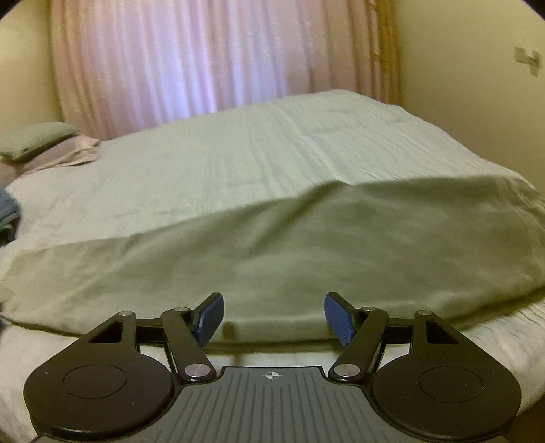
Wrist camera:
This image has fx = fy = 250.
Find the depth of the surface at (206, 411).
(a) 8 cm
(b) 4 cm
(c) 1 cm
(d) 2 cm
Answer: b
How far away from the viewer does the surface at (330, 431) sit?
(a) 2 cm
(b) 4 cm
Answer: b
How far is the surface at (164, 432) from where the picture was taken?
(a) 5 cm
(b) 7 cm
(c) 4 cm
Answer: c
